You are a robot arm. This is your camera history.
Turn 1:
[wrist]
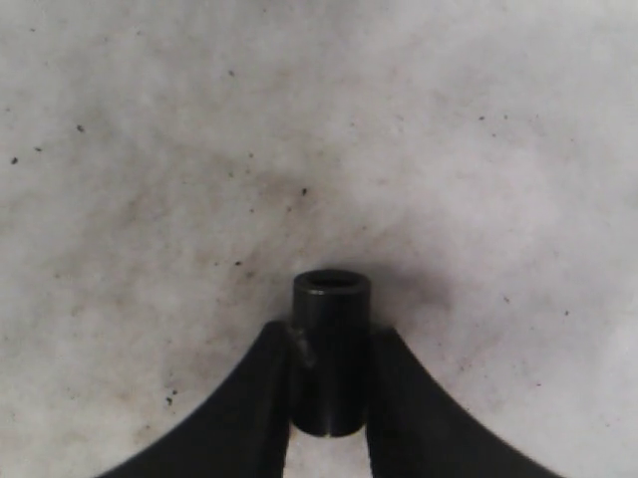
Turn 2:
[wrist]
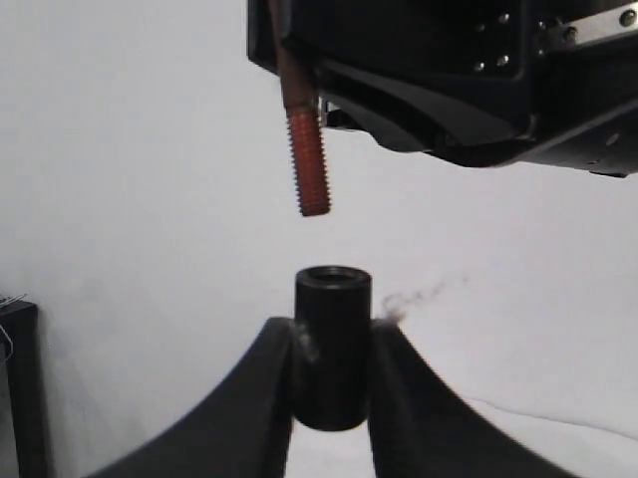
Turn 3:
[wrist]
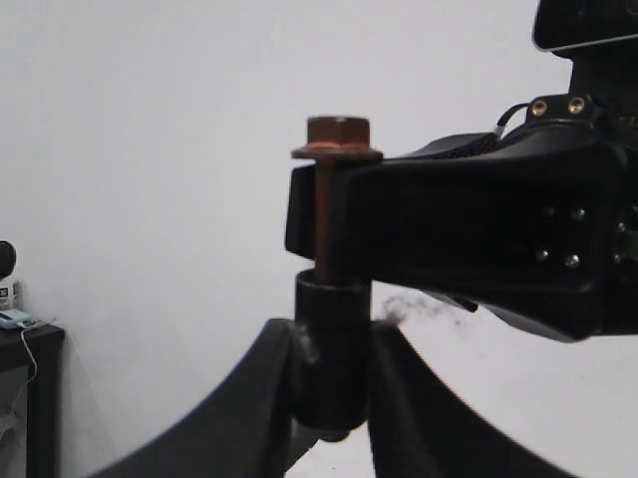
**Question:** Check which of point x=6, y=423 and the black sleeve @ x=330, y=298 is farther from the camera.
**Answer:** Point x=6, y=423.

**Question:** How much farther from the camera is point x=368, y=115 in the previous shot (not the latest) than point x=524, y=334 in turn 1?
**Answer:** 3.2 centimeters.

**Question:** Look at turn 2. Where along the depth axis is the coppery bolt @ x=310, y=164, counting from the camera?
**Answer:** 12.6 centimeters.

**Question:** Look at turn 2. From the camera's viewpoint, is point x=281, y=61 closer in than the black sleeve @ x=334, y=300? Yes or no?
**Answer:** No.

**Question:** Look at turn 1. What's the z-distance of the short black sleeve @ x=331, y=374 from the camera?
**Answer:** 10.3 centimeters.

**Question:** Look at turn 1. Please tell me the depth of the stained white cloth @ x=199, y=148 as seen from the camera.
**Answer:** 11.4 centimeters.

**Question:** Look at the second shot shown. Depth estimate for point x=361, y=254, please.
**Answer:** 77.2 centimeters.

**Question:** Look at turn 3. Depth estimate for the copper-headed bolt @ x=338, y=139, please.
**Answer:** 10.7 centimeters.

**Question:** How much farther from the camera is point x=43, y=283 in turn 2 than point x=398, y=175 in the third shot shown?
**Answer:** 107.4 centimeters.

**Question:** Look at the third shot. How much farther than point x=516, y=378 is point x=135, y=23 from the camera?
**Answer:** 29.7 centimeters.

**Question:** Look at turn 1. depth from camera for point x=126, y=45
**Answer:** 10.8 centimeters.

